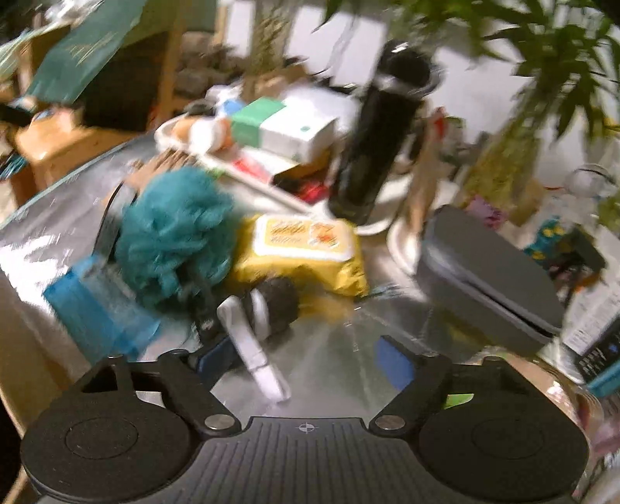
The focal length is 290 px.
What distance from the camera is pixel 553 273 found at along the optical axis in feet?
1.214

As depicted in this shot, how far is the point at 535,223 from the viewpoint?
1.263 feet

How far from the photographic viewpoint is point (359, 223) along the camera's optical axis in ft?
1.248

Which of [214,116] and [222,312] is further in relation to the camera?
[214,116]

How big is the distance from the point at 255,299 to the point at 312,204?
19.9 cm

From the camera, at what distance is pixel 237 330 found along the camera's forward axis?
0.213 meters

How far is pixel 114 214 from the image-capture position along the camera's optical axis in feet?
0.745

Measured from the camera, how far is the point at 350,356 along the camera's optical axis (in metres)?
0.272

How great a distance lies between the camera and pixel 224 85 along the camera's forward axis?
2.763 feet

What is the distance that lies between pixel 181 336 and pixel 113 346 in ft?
0.217

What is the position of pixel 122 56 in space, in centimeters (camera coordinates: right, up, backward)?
(-45.1, 52.4, -45.6)

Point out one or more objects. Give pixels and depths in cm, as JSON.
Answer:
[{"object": "white strap", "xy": [252, 349], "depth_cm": 21.6}, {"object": "teal pouf", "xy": [173, 233], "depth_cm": 21.2}]

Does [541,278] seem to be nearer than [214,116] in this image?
Yes

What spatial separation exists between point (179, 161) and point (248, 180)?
0.099m

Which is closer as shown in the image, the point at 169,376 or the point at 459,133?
the point at 169,376

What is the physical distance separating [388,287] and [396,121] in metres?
0.188

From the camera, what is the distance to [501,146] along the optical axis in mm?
348

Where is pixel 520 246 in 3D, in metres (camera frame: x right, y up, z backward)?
(0.374, 0.042, -0.410)
